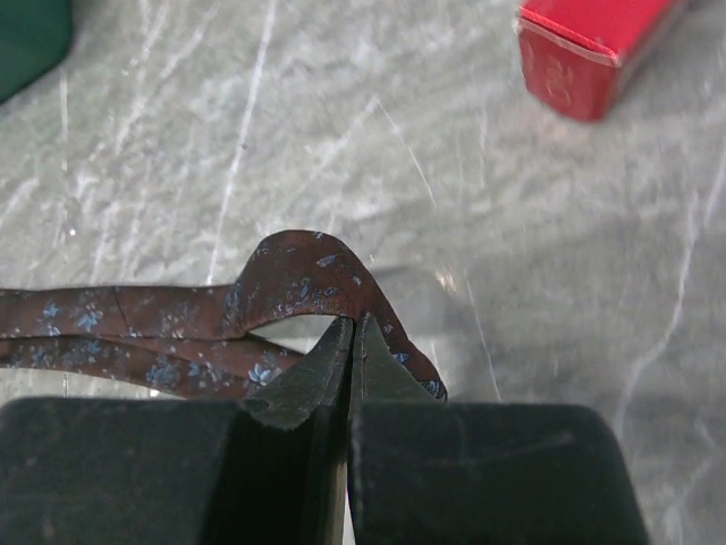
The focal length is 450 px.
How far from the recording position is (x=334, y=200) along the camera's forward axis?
23.2 cm

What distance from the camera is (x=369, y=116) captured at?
0.754 feet

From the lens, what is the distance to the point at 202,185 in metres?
0.273

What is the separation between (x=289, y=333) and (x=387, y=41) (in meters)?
0.160

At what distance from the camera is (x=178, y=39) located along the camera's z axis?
300mm

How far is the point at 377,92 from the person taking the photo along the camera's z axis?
9.04 inches

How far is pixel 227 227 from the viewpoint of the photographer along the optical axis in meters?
0.260

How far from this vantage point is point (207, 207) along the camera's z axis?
0.269 metres

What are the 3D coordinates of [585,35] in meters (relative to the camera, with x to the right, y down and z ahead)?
(0.069, -0.075, 0.142)

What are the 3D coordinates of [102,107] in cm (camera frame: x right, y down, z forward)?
(-19.8, -12.0, 32.5)

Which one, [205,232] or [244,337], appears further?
[205,232]

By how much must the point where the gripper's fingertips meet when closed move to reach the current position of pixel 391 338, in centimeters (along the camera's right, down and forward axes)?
(1.2, 0.6, 0.7)

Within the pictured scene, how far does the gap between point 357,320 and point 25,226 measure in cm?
34.3

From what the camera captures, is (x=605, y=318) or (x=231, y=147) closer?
(x=605, y=318)

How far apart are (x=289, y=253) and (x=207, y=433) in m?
0.137

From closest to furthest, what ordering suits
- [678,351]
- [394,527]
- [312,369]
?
[394,527]
[312,369]
[678,351]

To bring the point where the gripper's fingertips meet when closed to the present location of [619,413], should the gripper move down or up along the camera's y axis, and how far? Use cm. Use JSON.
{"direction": "down", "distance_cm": 3.6}

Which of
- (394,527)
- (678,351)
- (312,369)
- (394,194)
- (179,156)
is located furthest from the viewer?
(179,156)

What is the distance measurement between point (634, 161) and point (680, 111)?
0.024 metres

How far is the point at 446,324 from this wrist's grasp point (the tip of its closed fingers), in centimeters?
6.4

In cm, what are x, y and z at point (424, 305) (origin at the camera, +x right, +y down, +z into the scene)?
(2.4, 1.6, 20.5)

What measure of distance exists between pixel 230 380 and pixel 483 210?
15.3cm

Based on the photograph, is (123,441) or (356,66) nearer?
(123,441)

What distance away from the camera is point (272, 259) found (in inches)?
6.89

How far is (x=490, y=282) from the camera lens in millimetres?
194

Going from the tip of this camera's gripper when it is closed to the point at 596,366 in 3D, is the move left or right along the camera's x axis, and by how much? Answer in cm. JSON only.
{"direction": "right", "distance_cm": 9.3}

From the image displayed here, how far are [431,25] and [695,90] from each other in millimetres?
121
